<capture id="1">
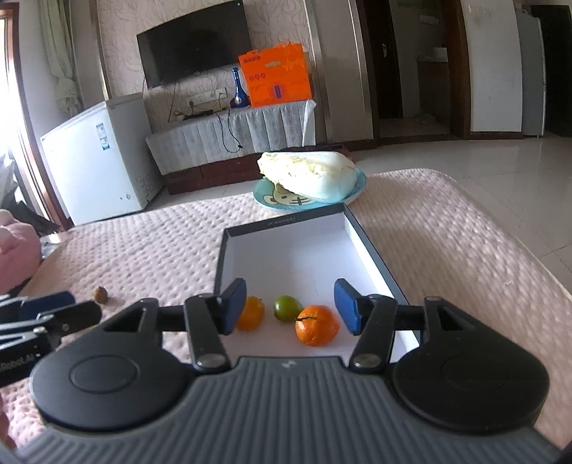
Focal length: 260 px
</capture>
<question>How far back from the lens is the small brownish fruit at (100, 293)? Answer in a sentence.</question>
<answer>The camera is 12.4 inches from the small brownish fruit at (100, 293).</answer>
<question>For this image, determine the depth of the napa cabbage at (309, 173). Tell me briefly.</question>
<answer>16.7 inches from the camera.</answer>
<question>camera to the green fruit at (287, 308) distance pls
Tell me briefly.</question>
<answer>Roughly 9.8 inches from the viewpoint.</answer>
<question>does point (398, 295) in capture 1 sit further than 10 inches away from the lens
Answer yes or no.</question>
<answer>No.</answer>
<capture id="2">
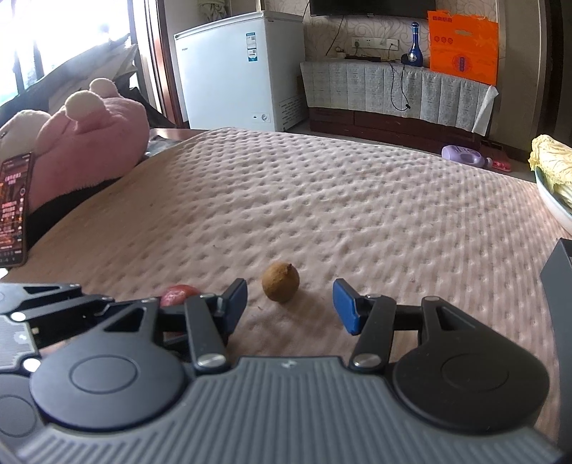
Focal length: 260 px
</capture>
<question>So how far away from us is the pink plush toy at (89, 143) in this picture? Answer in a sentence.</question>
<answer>It's about 10.9 inches away.</answer>
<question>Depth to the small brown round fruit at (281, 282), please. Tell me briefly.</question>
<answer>Looks like 6.5 inches.</answer>
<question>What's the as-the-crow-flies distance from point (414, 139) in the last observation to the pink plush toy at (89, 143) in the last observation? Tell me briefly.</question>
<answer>Roughly 62.8 inches in a straight line.</answer>
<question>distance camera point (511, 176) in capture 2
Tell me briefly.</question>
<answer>Looks like 47.8 inches.</answer>
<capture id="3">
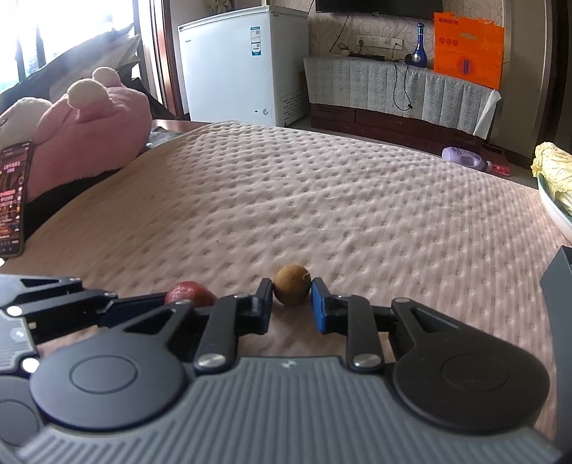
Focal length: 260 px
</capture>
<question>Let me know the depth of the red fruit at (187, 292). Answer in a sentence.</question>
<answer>That's 5.7 inches.</answer>
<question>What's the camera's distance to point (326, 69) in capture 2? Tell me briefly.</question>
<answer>58.0 inches.</answer>
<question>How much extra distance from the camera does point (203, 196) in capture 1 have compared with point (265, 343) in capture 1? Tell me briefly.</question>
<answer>Roughly 62.3 inches farther from the camera.</answer>
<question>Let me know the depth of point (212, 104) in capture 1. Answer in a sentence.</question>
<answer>Its depth is about 77.3 inches.</answer>
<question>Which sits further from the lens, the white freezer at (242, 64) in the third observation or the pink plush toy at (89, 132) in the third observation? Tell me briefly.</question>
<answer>The white freezer, by depth.</answer>
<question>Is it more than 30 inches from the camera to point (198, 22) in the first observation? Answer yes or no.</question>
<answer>Yes.</answer>
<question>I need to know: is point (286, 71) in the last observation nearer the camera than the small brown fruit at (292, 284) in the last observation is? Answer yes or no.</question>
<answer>No.</answer>
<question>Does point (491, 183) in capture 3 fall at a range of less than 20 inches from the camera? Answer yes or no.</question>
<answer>Yes.</answer>
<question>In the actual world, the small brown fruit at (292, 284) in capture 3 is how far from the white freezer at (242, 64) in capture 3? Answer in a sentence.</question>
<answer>They're about 67.7 inches apart.</answer>
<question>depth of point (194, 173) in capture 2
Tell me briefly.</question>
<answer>Looks like 13.4 inches.</answer>
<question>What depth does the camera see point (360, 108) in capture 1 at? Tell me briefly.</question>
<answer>77.1 inches.</answer>
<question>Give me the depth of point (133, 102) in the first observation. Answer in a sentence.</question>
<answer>It's 65.5 inches away.</answer>
